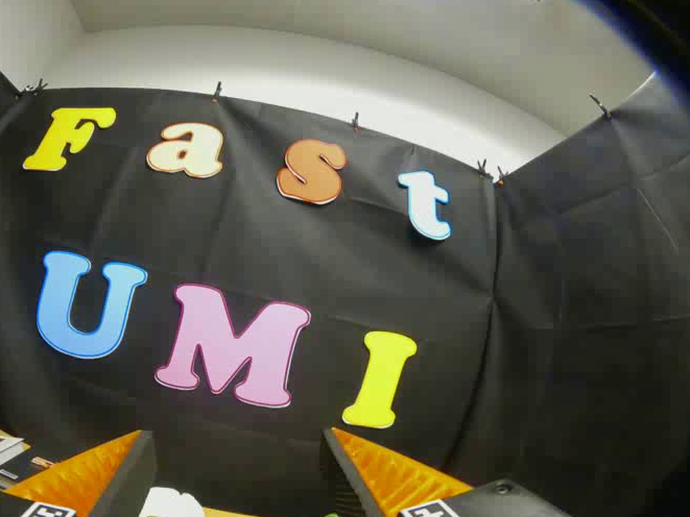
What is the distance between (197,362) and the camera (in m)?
0.74

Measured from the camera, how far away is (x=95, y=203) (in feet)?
2.55

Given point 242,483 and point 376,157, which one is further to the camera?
point 376,157

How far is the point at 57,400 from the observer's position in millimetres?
572

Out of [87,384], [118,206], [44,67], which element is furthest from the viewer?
[44,67]

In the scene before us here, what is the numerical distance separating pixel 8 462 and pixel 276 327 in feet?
2.35

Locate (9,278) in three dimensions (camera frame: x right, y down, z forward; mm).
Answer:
(-916, 36, 614)

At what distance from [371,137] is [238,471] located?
1.29 metres

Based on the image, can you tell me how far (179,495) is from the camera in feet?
1.42

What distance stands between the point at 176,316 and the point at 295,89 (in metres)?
1.15

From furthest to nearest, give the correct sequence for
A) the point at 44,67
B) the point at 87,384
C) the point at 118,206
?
the point at 44,67 > the point at 118,206 > the point at 87,384

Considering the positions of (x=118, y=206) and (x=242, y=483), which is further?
(x=118, y=206)

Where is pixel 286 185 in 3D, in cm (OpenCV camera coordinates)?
(-16.4, -25.3, 99.0)

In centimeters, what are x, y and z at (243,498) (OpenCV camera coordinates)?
(-21.1, 71.4, 65.1)

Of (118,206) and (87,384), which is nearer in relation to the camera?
(87,384)

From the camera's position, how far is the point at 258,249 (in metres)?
0.89

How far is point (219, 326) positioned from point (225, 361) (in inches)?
3.98

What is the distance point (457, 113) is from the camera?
154.4cm

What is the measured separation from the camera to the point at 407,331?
3.149 feet

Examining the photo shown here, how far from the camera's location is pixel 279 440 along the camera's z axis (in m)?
0.74

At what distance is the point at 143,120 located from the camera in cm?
91.8

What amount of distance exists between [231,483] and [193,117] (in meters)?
1.28

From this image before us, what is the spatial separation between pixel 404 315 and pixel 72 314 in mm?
922
